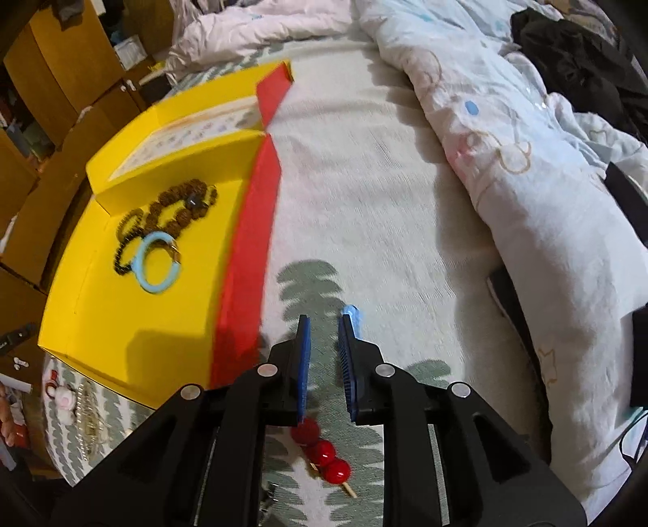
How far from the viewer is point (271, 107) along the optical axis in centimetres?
26.0

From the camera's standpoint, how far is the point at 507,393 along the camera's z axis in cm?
13.6

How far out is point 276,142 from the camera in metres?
0.28

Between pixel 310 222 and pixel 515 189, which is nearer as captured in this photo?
pixel 515 189

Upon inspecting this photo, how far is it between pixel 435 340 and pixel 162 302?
240 millimetres

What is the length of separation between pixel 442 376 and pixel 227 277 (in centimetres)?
16.2

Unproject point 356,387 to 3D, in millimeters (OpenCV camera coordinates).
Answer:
(12, 42, 74)

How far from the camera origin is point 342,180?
0.25 meters

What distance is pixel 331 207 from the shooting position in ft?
0.76

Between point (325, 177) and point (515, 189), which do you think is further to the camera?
point (325, 177)

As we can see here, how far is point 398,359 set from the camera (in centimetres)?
16.0

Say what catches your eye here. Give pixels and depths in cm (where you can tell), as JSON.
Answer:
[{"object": "quilt", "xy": [527, 183], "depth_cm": 13.8}, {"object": "blue hair clip", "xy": [354, 317]}, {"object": "red bead hairpin", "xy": [322, 446], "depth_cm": 12.4}]

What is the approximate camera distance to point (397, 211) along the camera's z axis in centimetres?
22.0

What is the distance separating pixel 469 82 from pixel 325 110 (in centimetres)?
20.1

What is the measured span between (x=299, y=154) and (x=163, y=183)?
0.18 m

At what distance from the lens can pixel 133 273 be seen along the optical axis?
0.763 ft

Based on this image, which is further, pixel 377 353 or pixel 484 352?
pixel 484 352

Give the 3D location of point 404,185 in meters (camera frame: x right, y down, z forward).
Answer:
(0.083, -0.073, 0.229)
